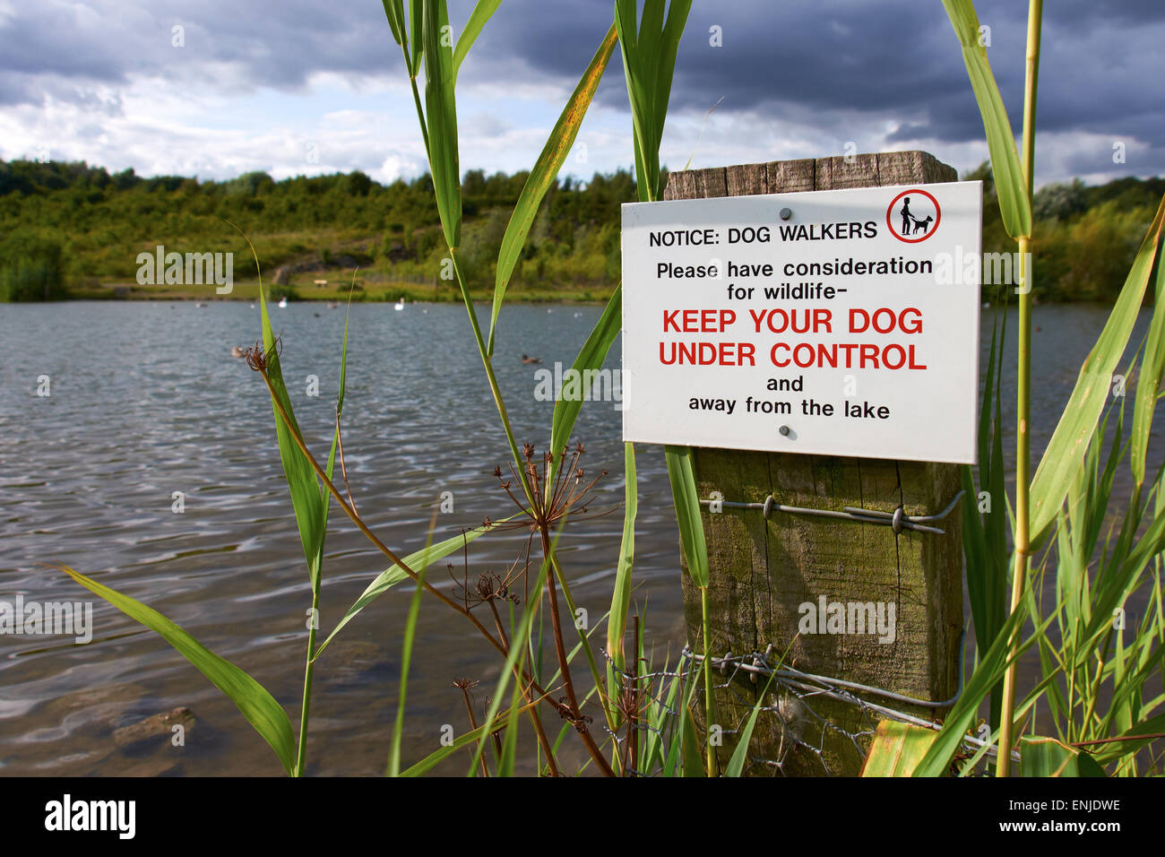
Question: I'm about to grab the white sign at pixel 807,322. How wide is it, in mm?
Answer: About 275 mm.

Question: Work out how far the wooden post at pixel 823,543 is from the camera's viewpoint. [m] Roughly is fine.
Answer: About 0.86 m.

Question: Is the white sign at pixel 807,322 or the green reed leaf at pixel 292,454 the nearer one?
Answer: The green reed leaf.

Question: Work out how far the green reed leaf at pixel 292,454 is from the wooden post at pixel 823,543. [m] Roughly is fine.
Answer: About 0.44 m.

